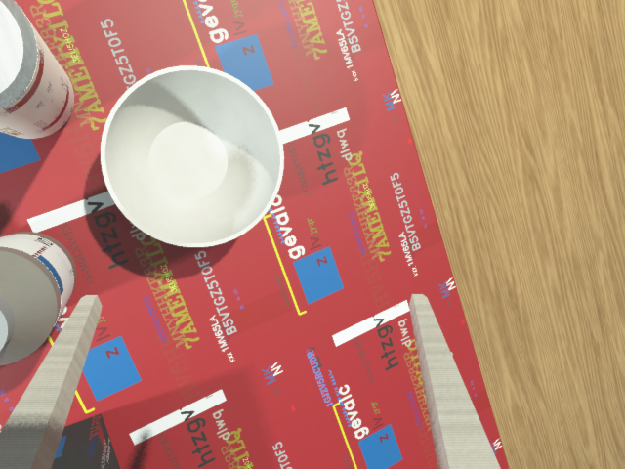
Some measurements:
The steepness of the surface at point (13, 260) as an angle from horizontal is 59 deg.
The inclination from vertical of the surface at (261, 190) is 19 deg.
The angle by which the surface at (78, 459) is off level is 90 deg.
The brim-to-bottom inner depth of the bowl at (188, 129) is 0.05 m.
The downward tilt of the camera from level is 70 deg.
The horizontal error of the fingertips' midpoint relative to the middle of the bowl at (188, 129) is 0.04 m.
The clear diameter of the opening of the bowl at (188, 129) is 0.10 m.
